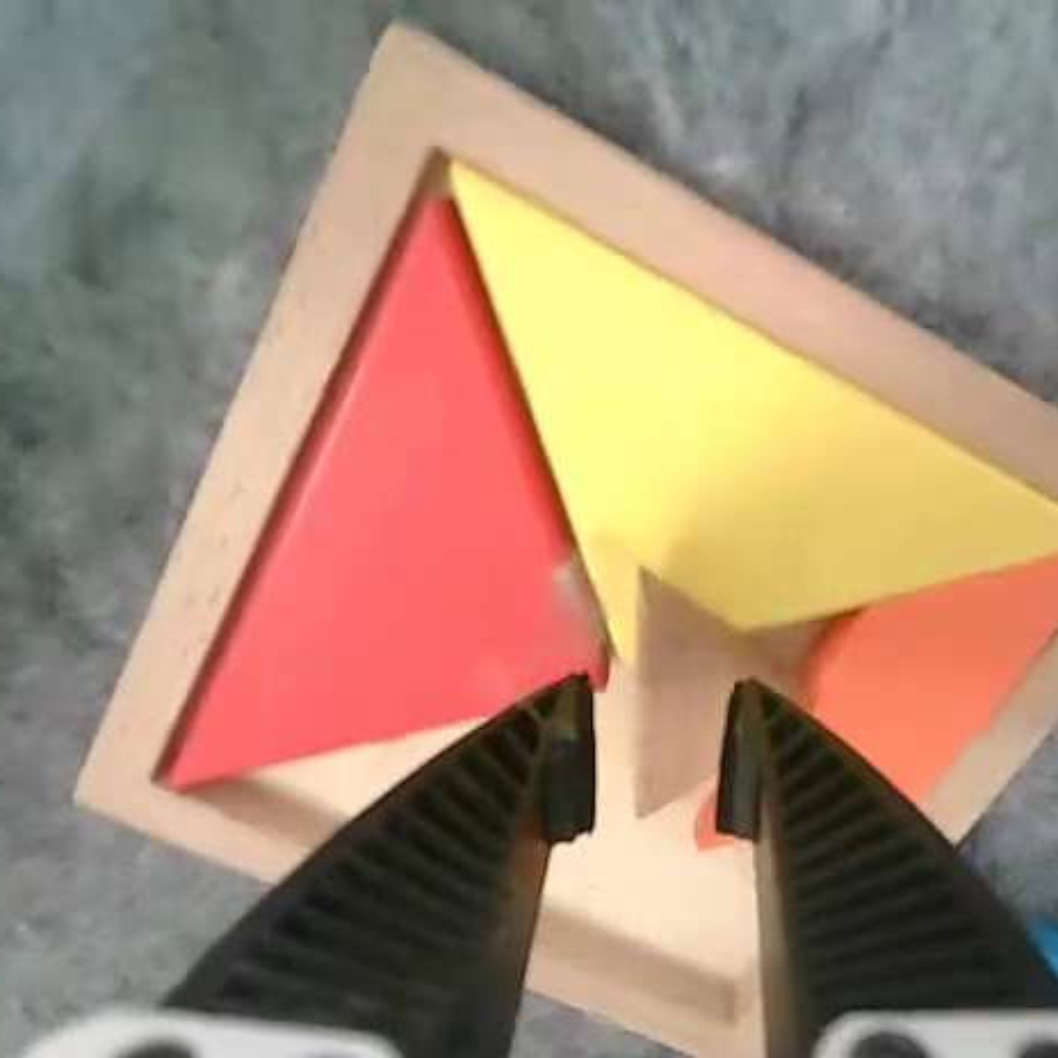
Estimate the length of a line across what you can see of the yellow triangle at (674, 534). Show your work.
True span ~ 4.8 cm
Endpoints: (614, 641), (781, 348)
Span in pixels = sqrt((781 - 614)**2 + (641 - 348)**2) = 337 px
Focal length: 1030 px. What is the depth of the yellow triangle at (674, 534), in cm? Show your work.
Distance from the camera = focal length * true span / span in pixels = 1030 * 4.8 / 337 = 14.7 cm
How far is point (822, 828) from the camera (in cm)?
10.0
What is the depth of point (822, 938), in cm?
8.7
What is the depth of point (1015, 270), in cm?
13.6
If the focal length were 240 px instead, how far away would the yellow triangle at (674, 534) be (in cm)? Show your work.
Distance from the camera = focal length * true span / span in pixels = 240 * 4.8 / 337 = 3.4 cm
